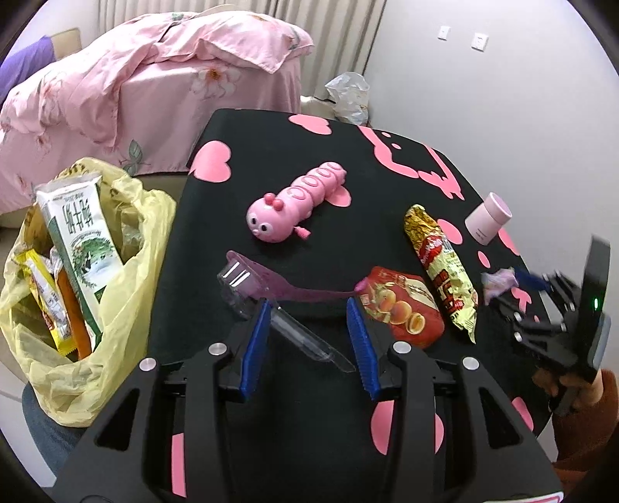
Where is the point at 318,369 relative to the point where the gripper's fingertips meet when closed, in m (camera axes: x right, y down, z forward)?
(0.008, 0.044, 0.009)

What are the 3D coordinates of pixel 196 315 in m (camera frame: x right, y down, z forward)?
(-0.072, 0.044, 0.139)

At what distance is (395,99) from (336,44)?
2.925 feet

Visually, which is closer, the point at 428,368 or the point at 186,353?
the point at 428,368

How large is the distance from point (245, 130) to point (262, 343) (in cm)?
30.2

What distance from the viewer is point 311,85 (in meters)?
1.843

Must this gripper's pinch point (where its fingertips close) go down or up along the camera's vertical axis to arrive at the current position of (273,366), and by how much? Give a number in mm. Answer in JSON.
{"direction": "down", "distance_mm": 40}

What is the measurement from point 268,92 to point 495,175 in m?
0.804

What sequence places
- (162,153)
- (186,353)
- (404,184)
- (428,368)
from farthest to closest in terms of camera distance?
1. (162,153)
2. (404,184)
3. (186,353)
4. (428,368)

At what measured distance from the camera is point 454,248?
0.259 m

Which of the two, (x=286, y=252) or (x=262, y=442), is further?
(x=286, y=252)

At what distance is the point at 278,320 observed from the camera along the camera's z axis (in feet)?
0.459

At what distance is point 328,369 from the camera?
14.1cm

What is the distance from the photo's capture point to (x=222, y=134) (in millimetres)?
283

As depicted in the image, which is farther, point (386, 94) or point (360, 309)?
point (386, 94)

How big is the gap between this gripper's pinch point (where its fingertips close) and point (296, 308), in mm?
35

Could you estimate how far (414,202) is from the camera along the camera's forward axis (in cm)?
29.6

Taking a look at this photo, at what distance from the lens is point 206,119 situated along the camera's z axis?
0.423 meters

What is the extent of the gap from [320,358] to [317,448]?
0.062 meters

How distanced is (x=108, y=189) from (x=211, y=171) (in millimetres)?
119

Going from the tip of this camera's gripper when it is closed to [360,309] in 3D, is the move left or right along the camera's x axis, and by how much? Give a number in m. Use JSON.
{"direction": "right", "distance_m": 0.026}

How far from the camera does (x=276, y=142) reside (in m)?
0.301

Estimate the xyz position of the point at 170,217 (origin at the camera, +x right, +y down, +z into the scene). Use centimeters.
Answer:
(-11.8, -2.6, 18.1)

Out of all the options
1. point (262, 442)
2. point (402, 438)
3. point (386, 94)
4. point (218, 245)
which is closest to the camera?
point (402, 438)

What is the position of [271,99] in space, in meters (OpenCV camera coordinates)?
(-0.074, -0.304, 0.417)

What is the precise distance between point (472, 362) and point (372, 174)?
11.35 inches

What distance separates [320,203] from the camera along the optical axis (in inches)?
9.51
